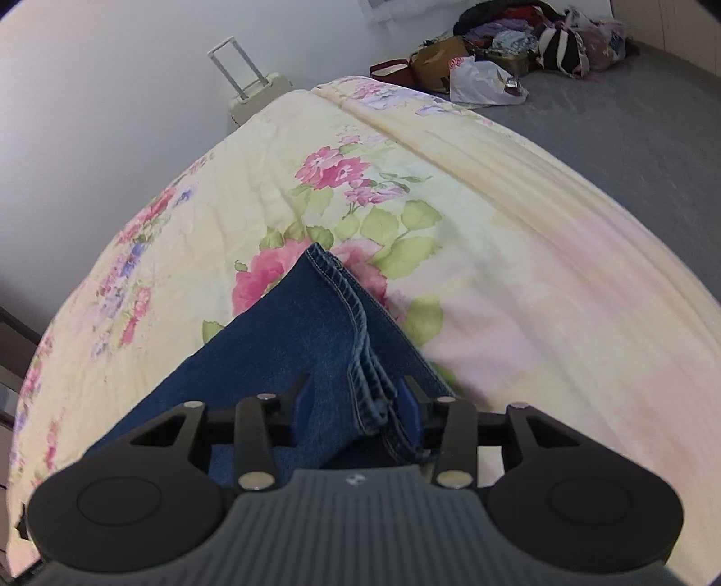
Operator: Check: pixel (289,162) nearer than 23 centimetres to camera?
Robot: no
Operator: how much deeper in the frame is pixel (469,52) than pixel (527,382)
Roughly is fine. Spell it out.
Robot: one hundred thirty-five centimetres
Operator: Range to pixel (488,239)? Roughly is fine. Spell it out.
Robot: twenty-seven centimetres
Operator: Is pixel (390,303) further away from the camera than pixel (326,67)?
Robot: no
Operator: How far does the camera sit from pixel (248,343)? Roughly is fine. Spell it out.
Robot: twenty-five centimetres
